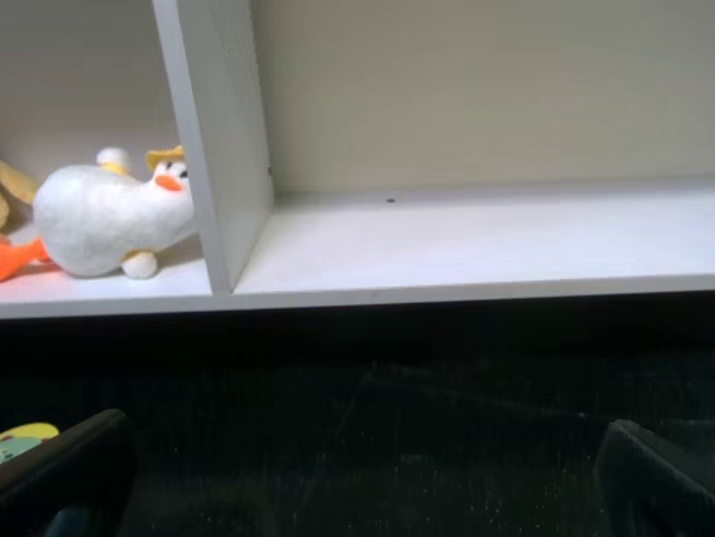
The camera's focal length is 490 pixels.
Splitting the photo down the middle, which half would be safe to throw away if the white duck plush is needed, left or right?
right
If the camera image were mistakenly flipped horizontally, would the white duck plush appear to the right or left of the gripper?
right
